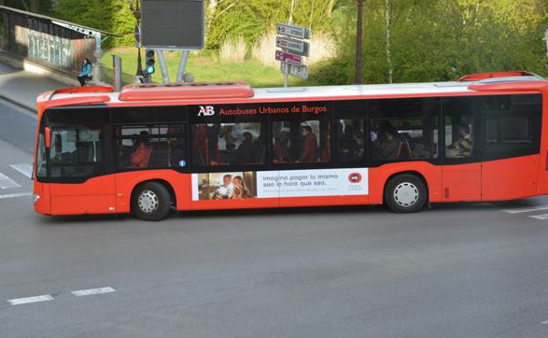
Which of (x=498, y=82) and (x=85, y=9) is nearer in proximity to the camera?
(x=498, y=82)

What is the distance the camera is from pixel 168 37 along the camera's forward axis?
2705 cm

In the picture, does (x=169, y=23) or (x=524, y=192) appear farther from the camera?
(x=169, y=23)

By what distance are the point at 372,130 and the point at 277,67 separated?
30755 millimetres

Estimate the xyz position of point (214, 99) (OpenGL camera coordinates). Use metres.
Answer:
(-1.18, 1.37, -18.27)

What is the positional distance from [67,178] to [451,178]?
758 centimetres

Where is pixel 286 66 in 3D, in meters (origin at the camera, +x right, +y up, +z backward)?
(0.37, 3.15, -28.65)

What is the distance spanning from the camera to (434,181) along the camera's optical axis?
1849cm

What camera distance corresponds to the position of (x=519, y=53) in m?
38.9

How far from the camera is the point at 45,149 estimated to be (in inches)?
714

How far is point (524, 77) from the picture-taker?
1908 cm

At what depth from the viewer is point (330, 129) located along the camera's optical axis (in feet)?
60.6

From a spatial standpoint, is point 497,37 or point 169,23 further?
point 497,37

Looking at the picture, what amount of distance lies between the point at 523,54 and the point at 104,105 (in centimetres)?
2531

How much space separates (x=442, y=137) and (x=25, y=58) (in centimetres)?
3599

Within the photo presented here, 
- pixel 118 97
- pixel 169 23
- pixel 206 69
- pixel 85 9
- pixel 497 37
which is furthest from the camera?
pixel 85 9

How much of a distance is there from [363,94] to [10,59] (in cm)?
3716

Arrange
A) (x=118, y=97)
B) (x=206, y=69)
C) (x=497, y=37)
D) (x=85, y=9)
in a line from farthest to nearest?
1. (x=85, y=9)
2. (x=206, y=69)
3. (x=497, y=37)
4. (x=118, y=97)

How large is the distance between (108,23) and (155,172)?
4380 centimetres

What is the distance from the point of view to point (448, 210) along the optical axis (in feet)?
61.8

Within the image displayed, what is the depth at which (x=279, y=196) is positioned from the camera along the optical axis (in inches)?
722

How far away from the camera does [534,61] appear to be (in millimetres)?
40107

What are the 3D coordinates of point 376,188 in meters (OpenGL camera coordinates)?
(2.04, -0.38, -18.47)
